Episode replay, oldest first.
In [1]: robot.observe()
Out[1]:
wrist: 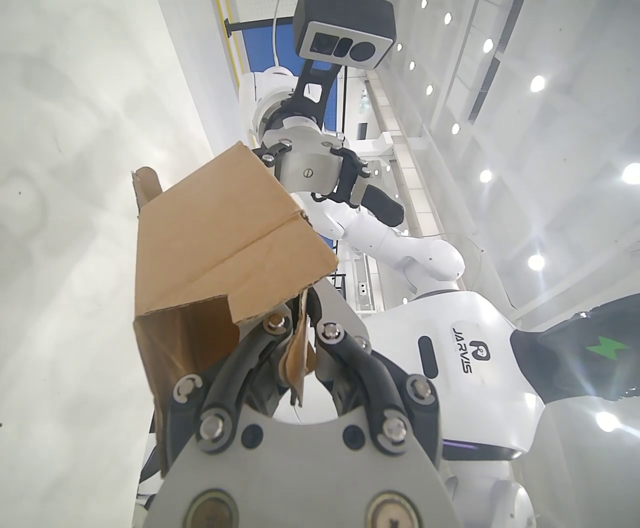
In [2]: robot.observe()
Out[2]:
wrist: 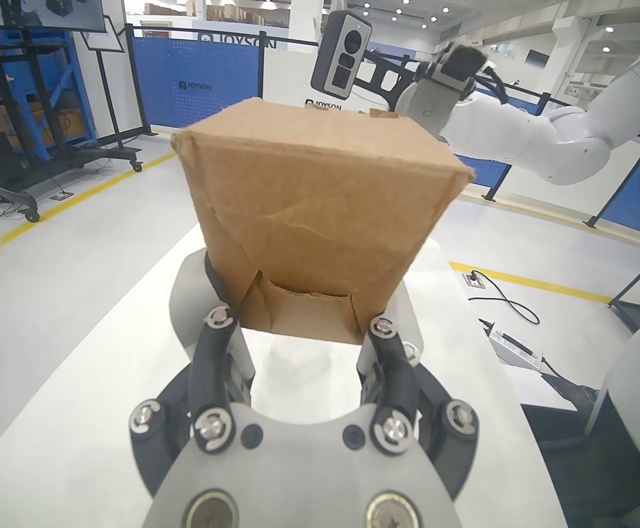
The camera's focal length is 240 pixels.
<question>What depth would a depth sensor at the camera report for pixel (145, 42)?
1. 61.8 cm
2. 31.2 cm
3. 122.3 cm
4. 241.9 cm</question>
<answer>4. 241.9 cm</answer>
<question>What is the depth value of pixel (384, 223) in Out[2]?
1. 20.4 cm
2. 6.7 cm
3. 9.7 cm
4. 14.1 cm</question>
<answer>2. 6.7 cm</answer>
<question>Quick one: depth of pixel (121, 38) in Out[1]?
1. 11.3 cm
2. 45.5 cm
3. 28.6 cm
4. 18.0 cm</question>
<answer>3. 28.6 cm</answer>
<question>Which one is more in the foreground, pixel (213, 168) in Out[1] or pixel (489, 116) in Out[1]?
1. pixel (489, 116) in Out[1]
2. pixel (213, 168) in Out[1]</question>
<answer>2. pixel (213, 168) in Out[1]</answer>
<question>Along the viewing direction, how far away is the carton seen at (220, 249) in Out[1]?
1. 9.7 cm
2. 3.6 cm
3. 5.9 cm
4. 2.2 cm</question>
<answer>1. 9.7 cm</answer>
